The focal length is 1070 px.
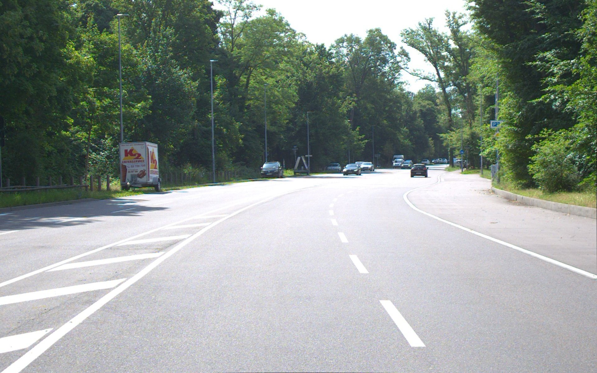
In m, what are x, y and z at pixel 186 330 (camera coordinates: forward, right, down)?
(9.62, -0.99, 1.33)

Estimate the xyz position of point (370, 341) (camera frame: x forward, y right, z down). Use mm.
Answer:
(9244, 640, 1366)

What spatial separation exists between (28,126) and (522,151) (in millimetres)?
26007

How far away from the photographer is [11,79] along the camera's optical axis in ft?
135

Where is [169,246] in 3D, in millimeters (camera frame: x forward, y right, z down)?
(19306, -2303, 1145)

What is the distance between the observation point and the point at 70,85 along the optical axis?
5229 centimetres

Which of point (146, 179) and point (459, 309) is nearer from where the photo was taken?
point (459, 309)

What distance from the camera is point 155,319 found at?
10.4 m

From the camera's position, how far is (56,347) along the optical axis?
8.77 meters

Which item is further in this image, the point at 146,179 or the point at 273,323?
the point at 146,179

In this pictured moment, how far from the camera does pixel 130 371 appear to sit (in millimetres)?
7787

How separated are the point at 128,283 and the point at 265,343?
193 inches

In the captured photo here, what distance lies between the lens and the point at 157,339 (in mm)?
9107

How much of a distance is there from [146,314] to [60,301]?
1.47 metres

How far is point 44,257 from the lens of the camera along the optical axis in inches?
672

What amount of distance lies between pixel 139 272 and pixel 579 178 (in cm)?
3076

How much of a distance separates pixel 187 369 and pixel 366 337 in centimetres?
212

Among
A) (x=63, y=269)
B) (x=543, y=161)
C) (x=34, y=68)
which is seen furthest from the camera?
(x=543, y=161)

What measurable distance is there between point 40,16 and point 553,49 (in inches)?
910

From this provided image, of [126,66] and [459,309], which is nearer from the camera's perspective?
[459,309]

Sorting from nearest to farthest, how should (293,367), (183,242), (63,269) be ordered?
1. (293,367)
2. (63,269)
3. (183,242)

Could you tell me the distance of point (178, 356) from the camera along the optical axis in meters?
8.45

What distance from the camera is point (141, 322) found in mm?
10150
